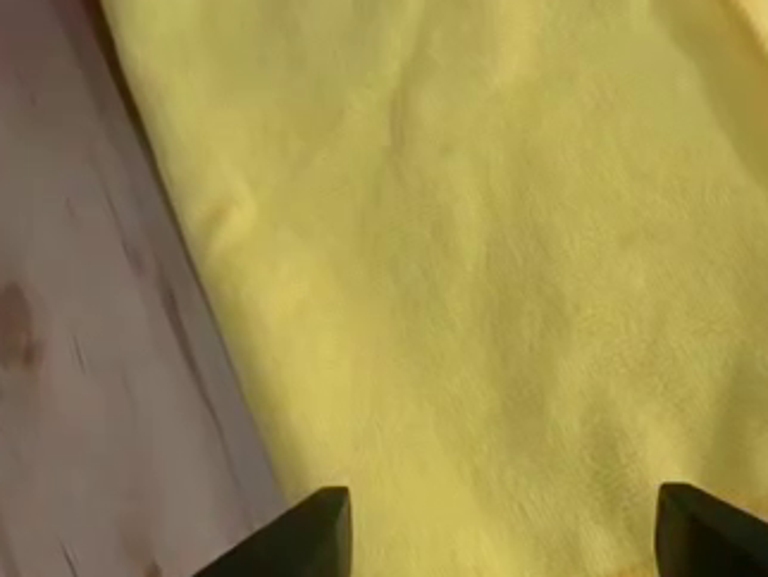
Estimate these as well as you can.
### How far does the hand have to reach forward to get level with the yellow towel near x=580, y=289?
Looks like 0.127 metres.

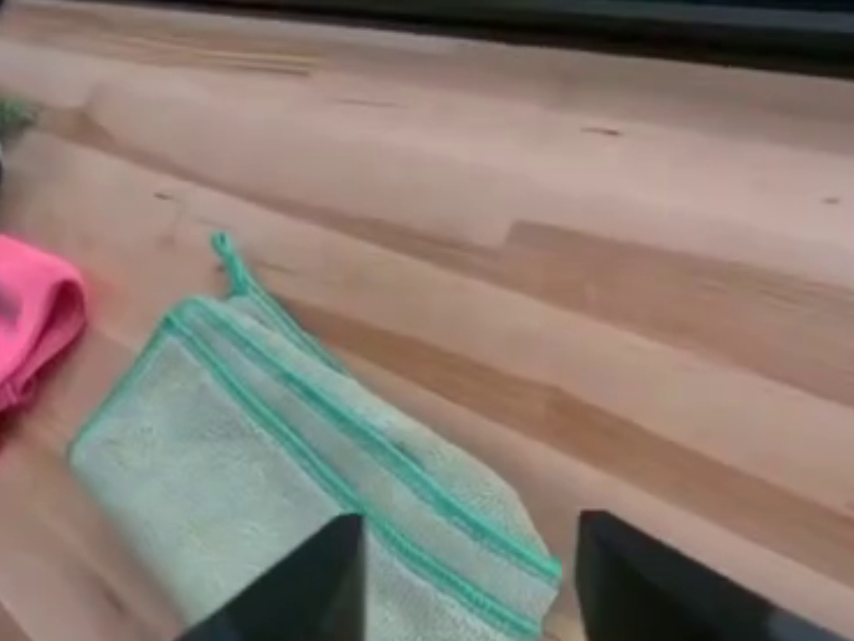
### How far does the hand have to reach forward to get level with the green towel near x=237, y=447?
Looks like 0.180 metres.

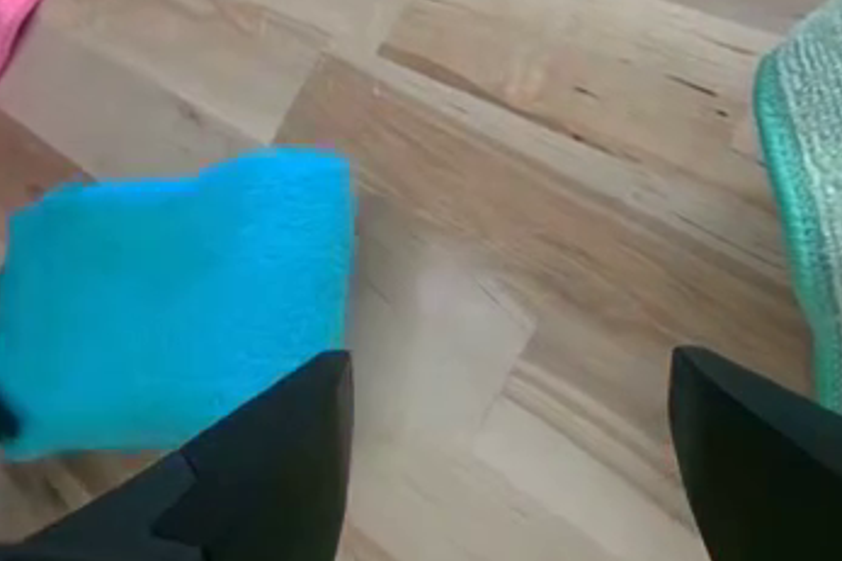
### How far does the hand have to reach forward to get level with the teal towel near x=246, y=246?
Looks like 0.085 metres.

